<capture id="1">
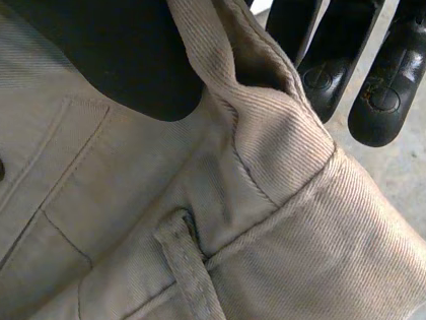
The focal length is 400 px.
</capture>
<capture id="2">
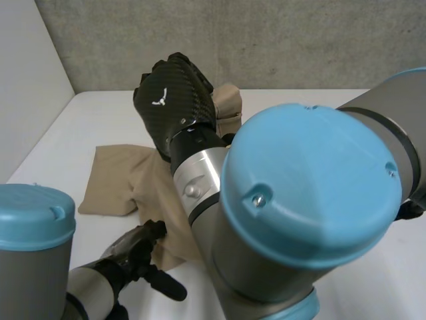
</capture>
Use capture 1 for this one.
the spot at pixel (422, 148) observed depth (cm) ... 66.0
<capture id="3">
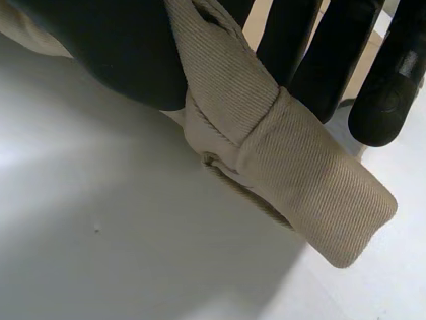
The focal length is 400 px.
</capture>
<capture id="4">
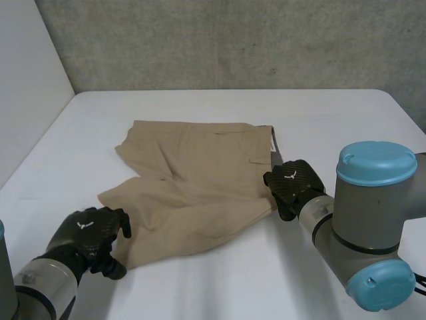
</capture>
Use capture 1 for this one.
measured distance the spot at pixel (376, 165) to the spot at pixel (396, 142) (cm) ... 5.4
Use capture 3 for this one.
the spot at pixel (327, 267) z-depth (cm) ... 20.0
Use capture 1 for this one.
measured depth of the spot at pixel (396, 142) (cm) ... 67.8
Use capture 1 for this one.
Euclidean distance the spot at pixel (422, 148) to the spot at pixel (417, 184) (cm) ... 6.4
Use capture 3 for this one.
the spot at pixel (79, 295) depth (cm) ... 14.6
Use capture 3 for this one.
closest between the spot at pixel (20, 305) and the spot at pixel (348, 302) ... spot at pixel (20, 305)
